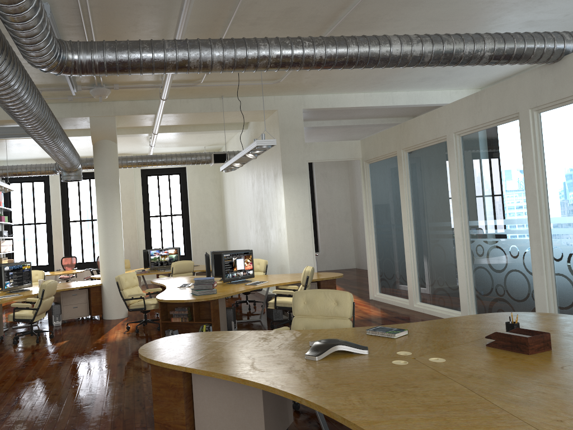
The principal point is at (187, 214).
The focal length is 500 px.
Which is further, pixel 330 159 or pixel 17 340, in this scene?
pixel 330 159

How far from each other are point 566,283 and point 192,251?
12.0m

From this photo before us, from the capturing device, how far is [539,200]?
6155mm

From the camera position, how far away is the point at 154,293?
30.1 ft

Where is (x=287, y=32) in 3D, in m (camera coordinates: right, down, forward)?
(1.43, -2.60, 7.09)

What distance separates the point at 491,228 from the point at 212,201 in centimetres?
1075

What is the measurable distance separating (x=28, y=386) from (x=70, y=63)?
12.2 ft

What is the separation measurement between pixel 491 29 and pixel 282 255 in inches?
218

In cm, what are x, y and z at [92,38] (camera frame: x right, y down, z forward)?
(-128, -239, 672)

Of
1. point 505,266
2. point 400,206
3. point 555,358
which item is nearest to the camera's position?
point 555,358

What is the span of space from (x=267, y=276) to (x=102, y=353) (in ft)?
12.2

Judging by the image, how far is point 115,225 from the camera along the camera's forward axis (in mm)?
10297

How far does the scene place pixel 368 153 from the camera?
1035cm

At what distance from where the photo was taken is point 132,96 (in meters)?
9.80

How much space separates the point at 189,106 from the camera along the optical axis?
10.3 m

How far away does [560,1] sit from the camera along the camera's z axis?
21.8 feet

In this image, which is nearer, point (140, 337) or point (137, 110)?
point (140, 337)

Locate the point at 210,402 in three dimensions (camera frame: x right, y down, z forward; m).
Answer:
(0.17, 1.42, 3.77)

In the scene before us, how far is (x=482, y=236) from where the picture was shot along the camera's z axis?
727 centimetres

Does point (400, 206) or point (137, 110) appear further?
point (137, 110)

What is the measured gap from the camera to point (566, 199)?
5.85 meters

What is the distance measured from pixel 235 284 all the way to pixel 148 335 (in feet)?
5.67

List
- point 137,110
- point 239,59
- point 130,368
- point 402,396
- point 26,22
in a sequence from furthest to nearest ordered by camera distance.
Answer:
point 137,110
point 130,368
point 239,59
point 26,22
point 402,396
